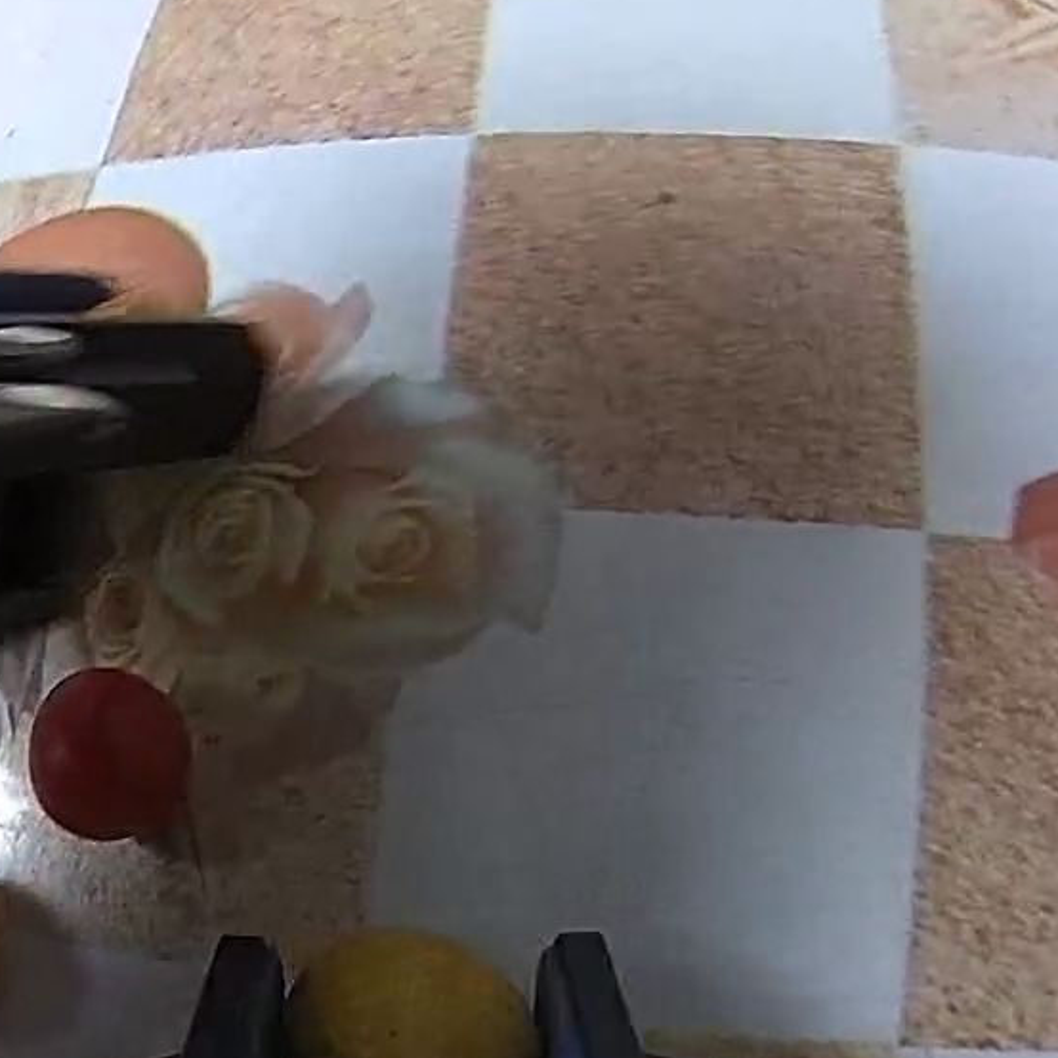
If the camera panned right, would the red tomato near 107,741's distance from the centre of the view grow?
=> yes
If a sheet slid horizontally across the camera's lens and covered the red tomato near 107,741 before the tan round fruit near 405,1034, which side did it come in from, left or right?
=> left
